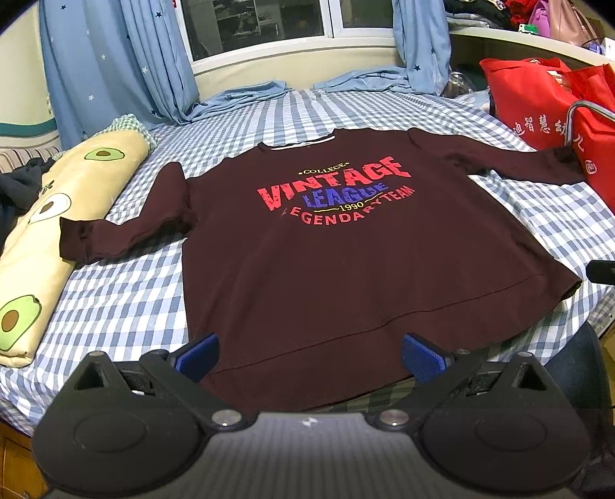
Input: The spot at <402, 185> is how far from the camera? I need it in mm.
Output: Somewhere near 461 mm.
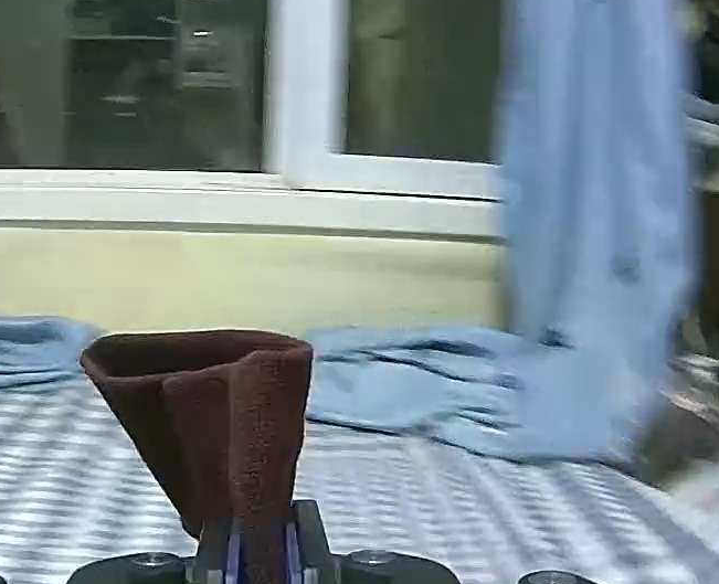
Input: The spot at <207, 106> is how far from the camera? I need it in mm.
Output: Somewhere near 1324 mm.
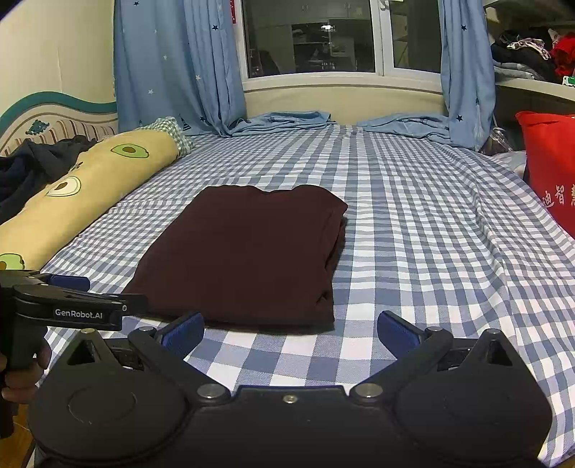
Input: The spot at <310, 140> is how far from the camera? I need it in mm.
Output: Somewhere near 1043 mm.
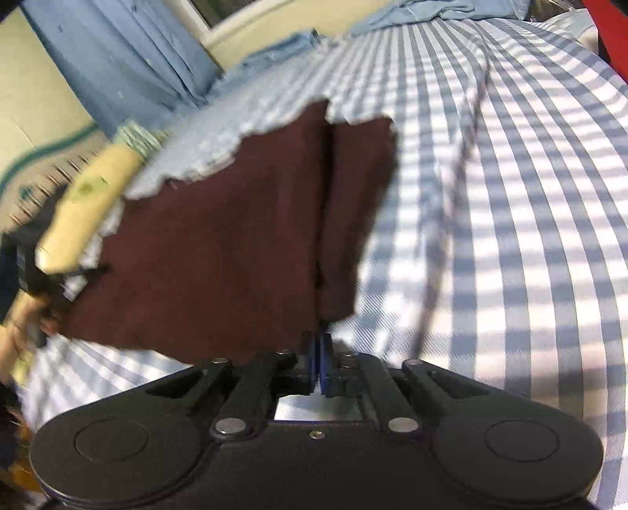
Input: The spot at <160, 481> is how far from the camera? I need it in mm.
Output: Somewhere near 35 mm.
